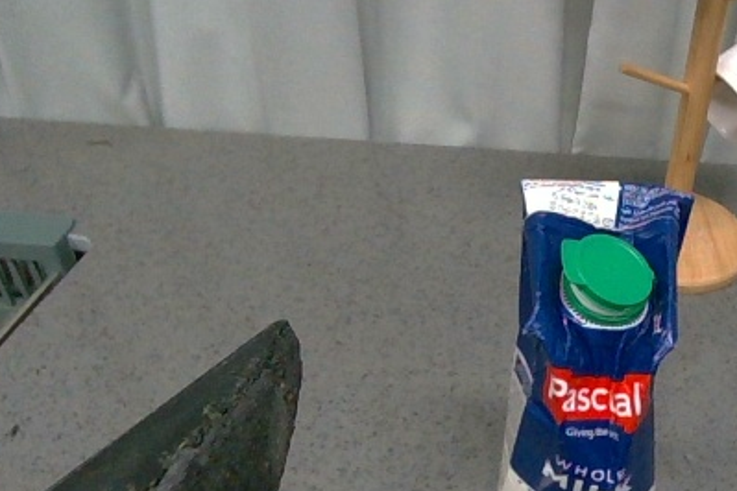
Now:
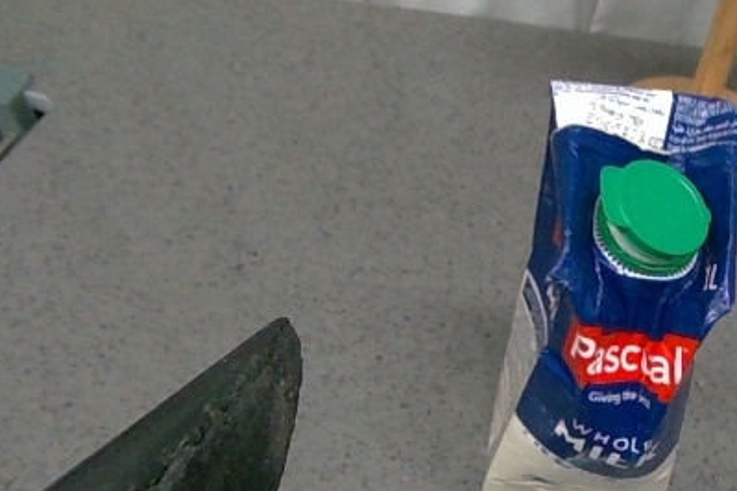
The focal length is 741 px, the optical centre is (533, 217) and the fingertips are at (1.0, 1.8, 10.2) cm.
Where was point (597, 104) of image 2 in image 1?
[558, 194]
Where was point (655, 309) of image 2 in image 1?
[615, 354]
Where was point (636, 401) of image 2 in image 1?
[607, 436]
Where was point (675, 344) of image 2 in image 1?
[633, 380]
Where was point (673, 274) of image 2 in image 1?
[627, 323]
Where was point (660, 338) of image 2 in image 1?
[621, 378]
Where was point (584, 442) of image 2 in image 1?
[567, 477]
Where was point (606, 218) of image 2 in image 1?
[568, 280]
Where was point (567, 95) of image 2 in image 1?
[534, 189]
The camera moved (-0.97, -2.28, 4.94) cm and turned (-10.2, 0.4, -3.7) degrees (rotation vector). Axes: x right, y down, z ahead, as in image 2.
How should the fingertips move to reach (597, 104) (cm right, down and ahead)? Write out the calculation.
In image 1: (558, 194)
Lens distortion: small
Without the rotation = (558, 194) rotated by (10.2, -0.4, 3.7) degrees = (559, 61)
Disparity in y = 61 - 104 = -43 px
Pixels from centre = 61 - 217 = -156 px
Depth = (focal length · move down - pixels from centre · move ahead) / disparity = (741 · (-2.28) - (-156) · 4.94) / (-43) = (-1689.48 - (-770.64)) / (-43) = -918.84 / (-43) = 21.4 cm
Right of the camera = (x - centre x) · depth / focal length = (597 - 533) · 21.4 / 741 = 1.8 cm
Down from the camera = (y - centre y) · depth / focal length = (104 - 217) · 21.4 / 741 = -3.3 cm
From the fingertips = (right, down, depth) - fingertips = (1.8, -3.3, 21.4) - (1.0, 1.8, 10.2) = (0.8, -5.1, 11.2) cm
Between the fingers? no
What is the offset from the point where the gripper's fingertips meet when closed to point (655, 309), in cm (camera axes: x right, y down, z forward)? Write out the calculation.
In image 1: (615, 354)
Lens distortion: small
Without the rotation = (615, 354) rotated by (10.2, -0.4, 3.7) degrees = (604, 225)
Disparity in y = 225 - 309 = -84 px
Pixels from centre = 225 - 217 = 8 px
Depth = (focal length · move down - pixels from centre · move ahead) / disparity = (741 · (-2.28) - 8 · 4.94) / (-84) = (-1689.48 - 39.52) / (-84) = -1729 / (-84) = 20.6 cm
Right of the camera = (x - centre x) · depth / focal length = (655 - 533) · 20.6 / 741 = 3.4 cm
Down from the camera = (y - centre y) · depth / focal length = (309 - 217) · 20.6 / 741 = 2.6 cm
From the fingertips = (right, down, depth) - fingertips = (3.4, 2.6, 20.6) - (1.0, 1.8, 10.2) = (2.4, 0.8, 10.4) cm
Between the fingers? no
